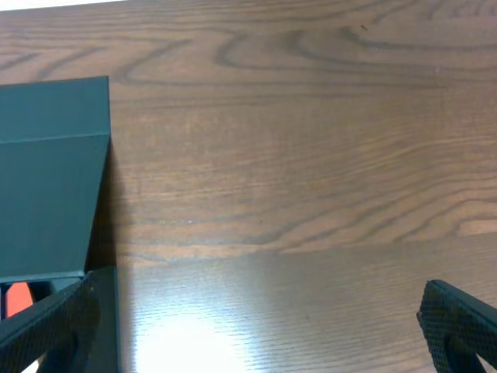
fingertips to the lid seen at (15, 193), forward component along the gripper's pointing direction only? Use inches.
around 10.8 in

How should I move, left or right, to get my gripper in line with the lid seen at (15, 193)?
left

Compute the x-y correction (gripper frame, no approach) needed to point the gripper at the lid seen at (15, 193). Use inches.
left: 11.2 in; down: 3.9 in

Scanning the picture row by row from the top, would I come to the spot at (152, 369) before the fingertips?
no

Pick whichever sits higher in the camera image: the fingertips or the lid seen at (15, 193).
the lid seen at (15, 193)

